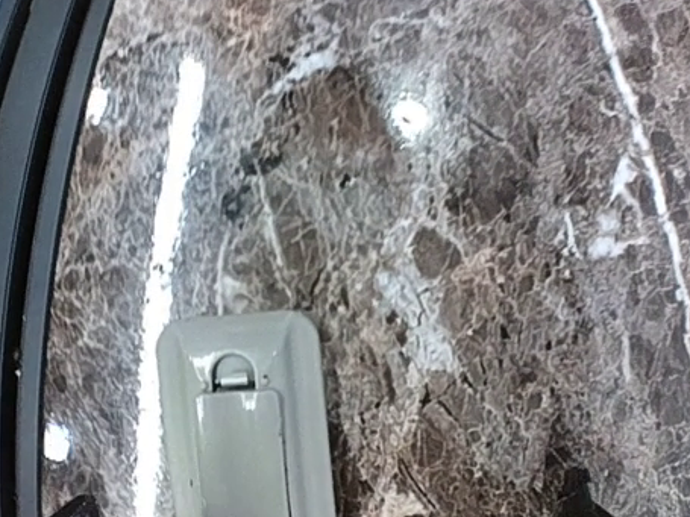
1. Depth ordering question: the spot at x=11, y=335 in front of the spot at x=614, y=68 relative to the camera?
Yes.
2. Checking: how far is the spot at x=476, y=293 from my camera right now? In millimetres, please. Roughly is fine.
168
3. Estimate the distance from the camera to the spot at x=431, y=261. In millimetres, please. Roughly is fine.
169
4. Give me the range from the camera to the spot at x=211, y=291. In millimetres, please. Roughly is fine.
163
